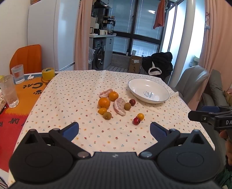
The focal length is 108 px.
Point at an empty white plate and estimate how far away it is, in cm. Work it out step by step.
Pixel: (149, 82)
Edge pixels: (127, 82), (167, 99)
Apparent size = sqrt((167 - 127)**2 + (99 - 82)**2) = 43 px
True size ~ 20.2 cm
Distance = focal length * true size / apparent size = 108 * 20.2 / 43 = 50.7 cm
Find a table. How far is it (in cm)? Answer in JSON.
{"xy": [72, 93], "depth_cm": 44.1}
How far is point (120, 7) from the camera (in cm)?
220.9
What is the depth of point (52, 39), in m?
0.813
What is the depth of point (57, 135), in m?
0.077
